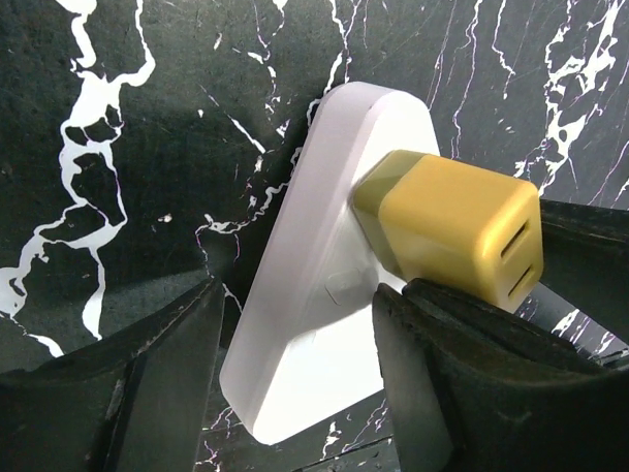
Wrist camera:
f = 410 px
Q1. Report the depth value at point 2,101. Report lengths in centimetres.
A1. Around 10.4 cm

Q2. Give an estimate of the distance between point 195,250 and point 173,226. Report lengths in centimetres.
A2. Around 1.4 cm

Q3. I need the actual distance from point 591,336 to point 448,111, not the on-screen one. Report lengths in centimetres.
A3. Around 33.3 cm

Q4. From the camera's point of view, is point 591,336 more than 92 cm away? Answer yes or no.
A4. No

